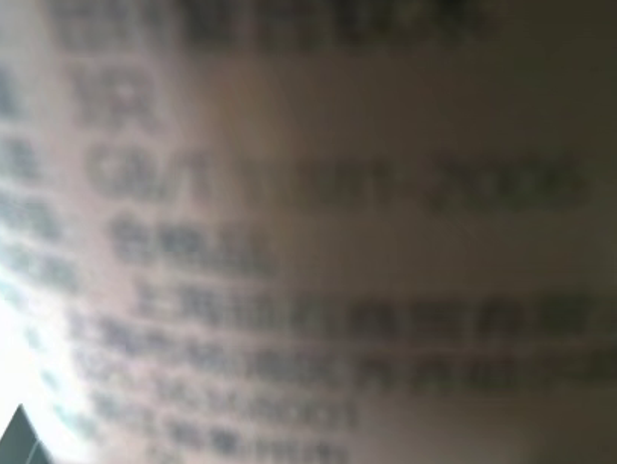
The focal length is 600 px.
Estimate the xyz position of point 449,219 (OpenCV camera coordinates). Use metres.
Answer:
(0.015, -0.001, 0.062)

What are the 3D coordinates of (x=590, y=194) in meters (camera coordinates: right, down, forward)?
(0.029, -0.004, 0.061)

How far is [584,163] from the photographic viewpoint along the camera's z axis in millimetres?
60

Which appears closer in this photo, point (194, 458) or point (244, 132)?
point (244, 132)

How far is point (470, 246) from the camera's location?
0.207ft

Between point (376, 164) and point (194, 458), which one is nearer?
point (376, 164)

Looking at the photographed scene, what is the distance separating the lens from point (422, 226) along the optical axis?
0.063m

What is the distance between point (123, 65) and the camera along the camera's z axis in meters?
0.062

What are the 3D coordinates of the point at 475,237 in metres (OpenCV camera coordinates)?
(0.018, 0.001, 0.063)

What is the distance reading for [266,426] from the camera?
0.254 ft

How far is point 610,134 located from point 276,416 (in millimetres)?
51

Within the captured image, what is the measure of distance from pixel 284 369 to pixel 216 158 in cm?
2.7

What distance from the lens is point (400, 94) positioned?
2.35 inches

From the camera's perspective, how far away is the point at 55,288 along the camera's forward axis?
75 millimetres

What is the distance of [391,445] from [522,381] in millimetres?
18

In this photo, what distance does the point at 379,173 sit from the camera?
62 mm

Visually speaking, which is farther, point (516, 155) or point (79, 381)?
point (79, 381)

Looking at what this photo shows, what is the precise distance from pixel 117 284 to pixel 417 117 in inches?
1.60

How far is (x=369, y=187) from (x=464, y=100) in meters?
0.013

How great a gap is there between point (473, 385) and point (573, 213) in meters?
0.023

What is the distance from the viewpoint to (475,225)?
0.204 feet
